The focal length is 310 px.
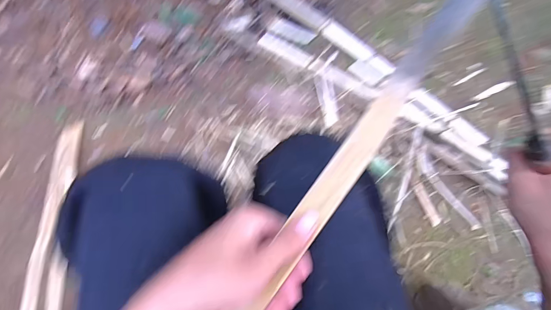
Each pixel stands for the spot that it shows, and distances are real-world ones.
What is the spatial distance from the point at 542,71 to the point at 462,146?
1.351ft

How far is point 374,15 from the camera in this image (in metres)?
0.947

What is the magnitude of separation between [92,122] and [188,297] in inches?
30.13

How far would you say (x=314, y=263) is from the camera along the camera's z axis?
26.9 centimetres

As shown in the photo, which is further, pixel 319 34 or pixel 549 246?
pixel 319 34

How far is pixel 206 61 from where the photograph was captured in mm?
950

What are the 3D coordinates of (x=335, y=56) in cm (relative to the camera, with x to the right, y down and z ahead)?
(17.2, -28.2, 88.8)

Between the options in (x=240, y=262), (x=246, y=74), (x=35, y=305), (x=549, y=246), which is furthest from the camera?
(x=246, y=74)

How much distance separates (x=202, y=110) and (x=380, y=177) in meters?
0.507

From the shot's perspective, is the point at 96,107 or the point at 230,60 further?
the point at 230,60

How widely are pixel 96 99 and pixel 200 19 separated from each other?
15.29 inches

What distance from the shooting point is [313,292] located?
0.269 m

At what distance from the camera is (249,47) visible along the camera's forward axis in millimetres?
925

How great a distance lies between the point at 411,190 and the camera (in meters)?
0.796

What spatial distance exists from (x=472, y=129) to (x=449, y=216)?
237 mm

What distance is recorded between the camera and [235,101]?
85.6 cm

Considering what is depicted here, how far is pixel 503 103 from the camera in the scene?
87.2 cm

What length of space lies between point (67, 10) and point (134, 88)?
1.203 ft

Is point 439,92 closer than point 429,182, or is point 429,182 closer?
point 429,182

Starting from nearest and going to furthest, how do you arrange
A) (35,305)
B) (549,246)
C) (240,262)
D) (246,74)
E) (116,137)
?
(240,262) < (549,246) < (35,305) < (116,137) < (246,74)

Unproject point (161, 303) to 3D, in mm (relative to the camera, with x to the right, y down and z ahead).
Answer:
(-78, 101, 209)

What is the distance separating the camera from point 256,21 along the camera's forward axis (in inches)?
38.64

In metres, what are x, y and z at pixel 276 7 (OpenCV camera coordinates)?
(0.003, -0.465, 0.976)
